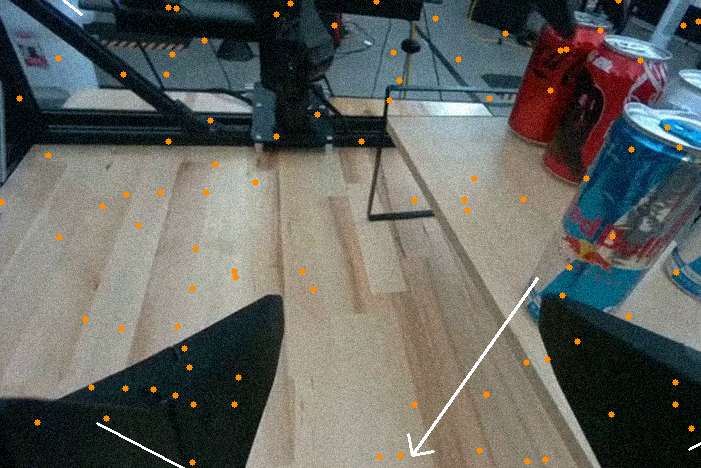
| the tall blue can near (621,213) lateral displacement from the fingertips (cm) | right: 10.9 |
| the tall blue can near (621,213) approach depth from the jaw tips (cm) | 10.0 |
